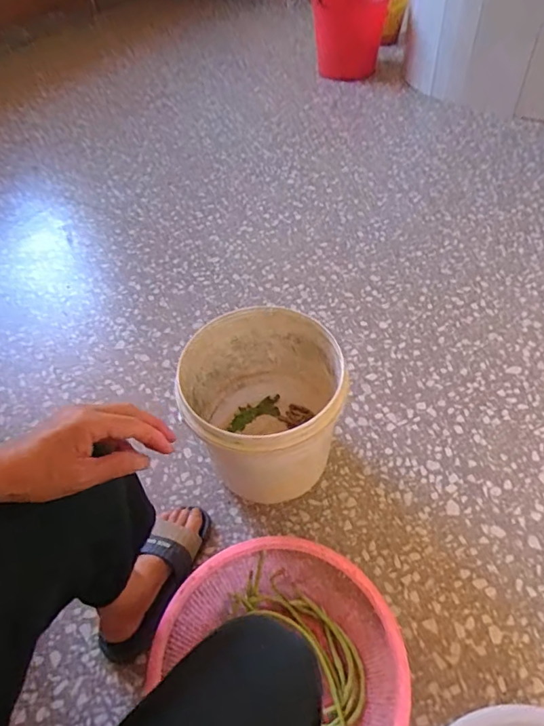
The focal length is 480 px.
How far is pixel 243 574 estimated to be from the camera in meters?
0.762

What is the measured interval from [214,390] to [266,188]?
2.883ft

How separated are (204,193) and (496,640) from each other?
1.361m

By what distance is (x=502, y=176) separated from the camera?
1.538 metres

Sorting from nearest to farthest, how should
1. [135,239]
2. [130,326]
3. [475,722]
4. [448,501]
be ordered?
[475,722] < [448,501] < [130,326] < [135,239]

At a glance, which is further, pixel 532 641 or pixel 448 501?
pixel 448 501

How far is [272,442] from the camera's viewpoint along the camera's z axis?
2.241ft

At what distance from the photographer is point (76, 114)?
2.055 meters

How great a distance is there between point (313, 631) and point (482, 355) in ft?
2.276

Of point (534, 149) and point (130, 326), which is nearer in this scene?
point (130, 326)

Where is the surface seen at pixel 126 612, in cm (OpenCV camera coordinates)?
(-21.8, 37.4, 72.3)

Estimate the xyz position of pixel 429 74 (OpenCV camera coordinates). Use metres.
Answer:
(0.618, -1.128, 1.886)

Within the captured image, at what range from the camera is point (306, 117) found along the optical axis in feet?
5.905

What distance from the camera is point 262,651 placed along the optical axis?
41.0 cm

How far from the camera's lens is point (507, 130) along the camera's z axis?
1748 mm

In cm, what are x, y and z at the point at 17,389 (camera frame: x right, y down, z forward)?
(-58.1, 6.1, 110.1)

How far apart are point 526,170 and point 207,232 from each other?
1.052 metres

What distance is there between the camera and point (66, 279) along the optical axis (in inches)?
50.89

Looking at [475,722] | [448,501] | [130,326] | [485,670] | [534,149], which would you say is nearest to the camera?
[475,722]

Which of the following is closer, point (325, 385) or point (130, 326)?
point (325, 385)

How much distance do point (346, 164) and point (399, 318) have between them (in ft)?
2.331

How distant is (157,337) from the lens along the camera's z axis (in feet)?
3.849

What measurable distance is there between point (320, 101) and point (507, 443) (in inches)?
59.63
